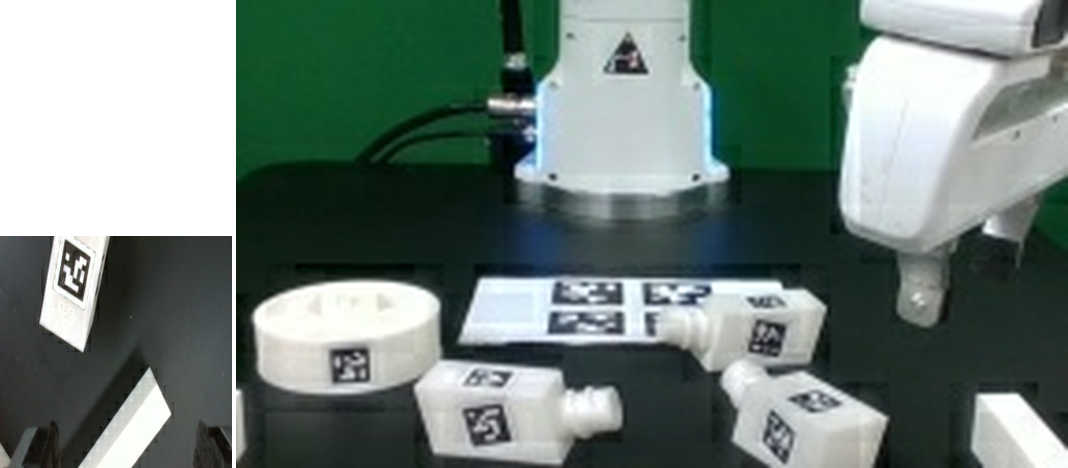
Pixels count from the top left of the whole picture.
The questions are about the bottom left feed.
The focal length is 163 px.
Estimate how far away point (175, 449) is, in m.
0.18
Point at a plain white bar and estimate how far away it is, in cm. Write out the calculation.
Location: (130, 422)
Opposite edges: (113, 417), (149, 442)
Span in the image = √((149 − 113)² + (442 − 417)²) = 44 px
True span ≈ 4.2 cm
Depth = focal length × true span / span in the image = 163 × 4.2 / 44 = 15.6 cm
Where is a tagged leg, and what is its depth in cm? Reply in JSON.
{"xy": [75, 288], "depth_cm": 12.5}
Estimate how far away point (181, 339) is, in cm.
16.6
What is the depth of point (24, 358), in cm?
16.4
